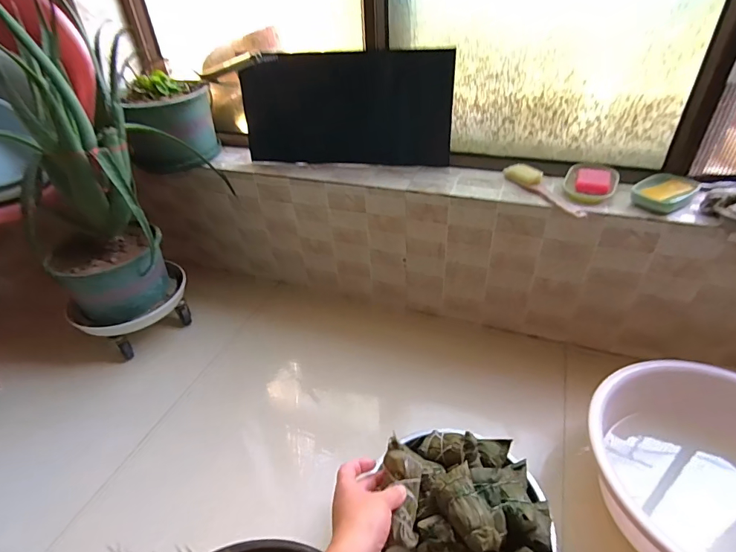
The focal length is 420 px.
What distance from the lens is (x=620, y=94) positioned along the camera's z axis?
83.4cm

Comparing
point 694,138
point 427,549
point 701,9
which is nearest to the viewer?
point 427,549

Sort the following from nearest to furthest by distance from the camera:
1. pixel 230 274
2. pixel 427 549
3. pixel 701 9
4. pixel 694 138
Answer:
pixel 427 549 → pixel 701 9 → pixel 694 138 → pixel 230 274

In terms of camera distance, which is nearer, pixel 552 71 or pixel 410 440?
pixel 410 440

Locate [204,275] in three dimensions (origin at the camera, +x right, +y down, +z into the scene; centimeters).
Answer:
(-51.8, -0.1, 133.4)

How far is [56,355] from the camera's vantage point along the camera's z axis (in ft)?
4.337

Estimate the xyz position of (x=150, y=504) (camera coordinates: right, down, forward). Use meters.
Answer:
(-0.446, 0.469, 0.861)

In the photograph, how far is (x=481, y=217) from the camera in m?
0.894

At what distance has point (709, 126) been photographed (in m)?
0.770

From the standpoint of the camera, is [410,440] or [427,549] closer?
[427,549]

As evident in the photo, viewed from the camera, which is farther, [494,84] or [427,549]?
[494,84]

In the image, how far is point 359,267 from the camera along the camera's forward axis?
3.691ft

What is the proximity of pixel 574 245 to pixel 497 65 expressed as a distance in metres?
0.408

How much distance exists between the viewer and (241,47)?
105.5cm

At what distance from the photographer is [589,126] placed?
34.74 inches

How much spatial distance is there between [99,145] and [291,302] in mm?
588

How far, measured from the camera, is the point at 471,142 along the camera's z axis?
3.251 ft

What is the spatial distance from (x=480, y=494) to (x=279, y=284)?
77.4cm

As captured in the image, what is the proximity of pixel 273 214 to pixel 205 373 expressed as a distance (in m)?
0.430

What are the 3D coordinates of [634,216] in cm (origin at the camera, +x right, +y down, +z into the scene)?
(49.1, -11.0, 77.3)

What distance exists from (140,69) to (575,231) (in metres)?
1.154

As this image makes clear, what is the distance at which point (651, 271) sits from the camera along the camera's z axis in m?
0.821

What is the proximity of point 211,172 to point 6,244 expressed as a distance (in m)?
0.664
